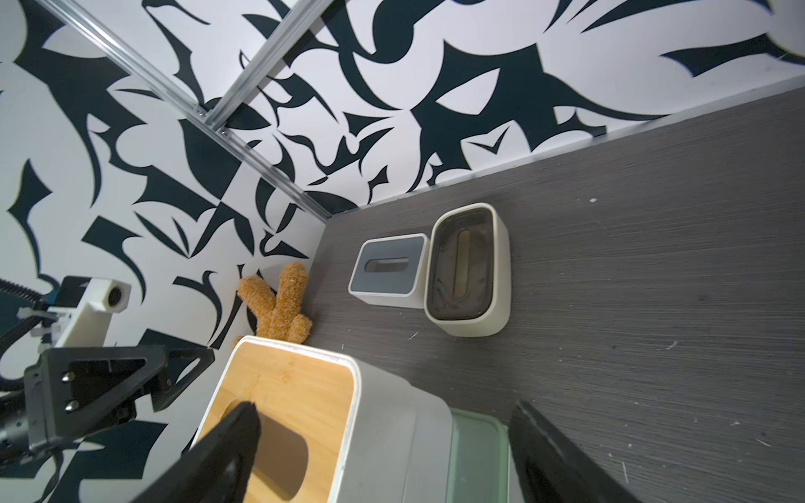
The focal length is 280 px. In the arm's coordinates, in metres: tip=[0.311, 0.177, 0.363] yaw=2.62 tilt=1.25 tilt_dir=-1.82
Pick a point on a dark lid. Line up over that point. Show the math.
Dark lid: at (462, 257)
Going straight down, the gripper lands at: (591, 479)
Gap right in the picture ~ -0.065 m
Gap up in the picture ~ 0.268 m
Picture right, in the arm's axes = (cos(yaw), sin(yaw)) = (cos(2.62), sin(2.62)) = (-0.867, 0.498)
Picture up, in the arm's axes = (-sin(yaw), cos(yaw)) = (-0.498, -0.867)
Move = gap right * picture right + gap up * picture up = -0.065 * (-0.867, 0.498) + 0.268 * (-0.498, -0.867) = (-0.077, -0.265) m
Goal = tip + move = (0.311, 0.177) + (-0.077, -0.265) = (0.234, -0.088) m
Distance to move = sqrt((-0.077)**2 + (-0.265)**2) = 0.276 m
Lined up to begin with (within 0.02 m)? 0.276 >= 0.02, so no
